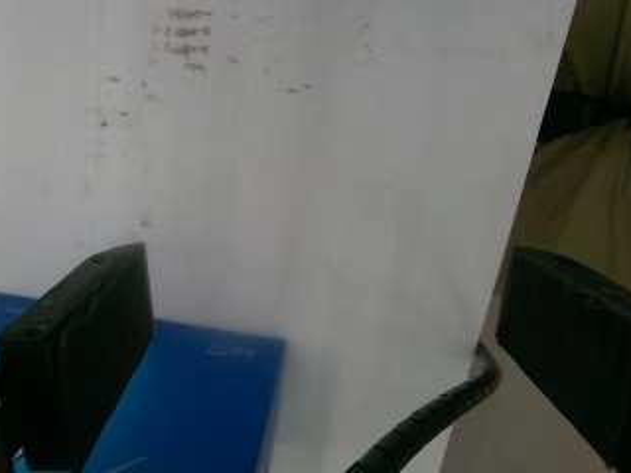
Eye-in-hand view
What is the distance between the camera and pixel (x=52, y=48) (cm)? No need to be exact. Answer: 28
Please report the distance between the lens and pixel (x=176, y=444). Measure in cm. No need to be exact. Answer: 21
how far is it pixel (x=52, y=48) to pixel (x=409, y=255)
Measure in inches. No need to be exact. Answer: 11
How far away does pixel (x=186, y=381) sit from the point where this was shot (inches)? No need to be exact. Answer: 10
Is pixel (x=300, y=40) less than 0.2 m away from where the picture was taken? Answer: No
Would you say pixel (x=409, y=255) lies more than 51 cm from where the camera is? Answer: No
